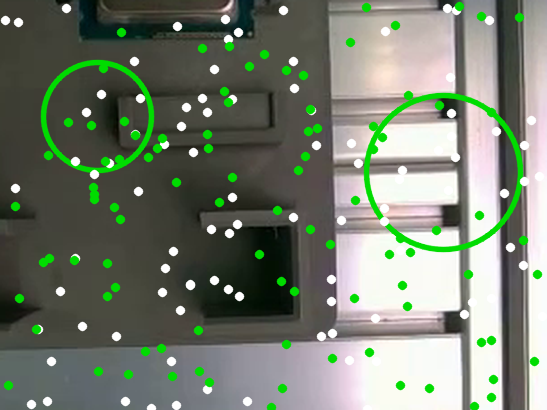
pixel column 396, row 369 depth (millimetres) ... 268
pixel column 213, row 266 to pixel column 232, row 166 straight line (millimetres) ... 37
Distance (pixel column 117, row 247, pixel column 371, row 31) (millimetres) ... 122
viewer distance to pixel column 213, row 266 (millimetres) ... 258
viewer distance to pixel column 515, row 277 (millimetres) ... 273
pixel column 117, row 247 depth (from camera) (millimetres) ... 255
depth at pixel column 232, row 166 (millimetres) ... 259
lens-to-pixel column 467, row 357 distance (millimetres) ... 271
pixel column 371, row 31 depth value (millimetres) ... 270
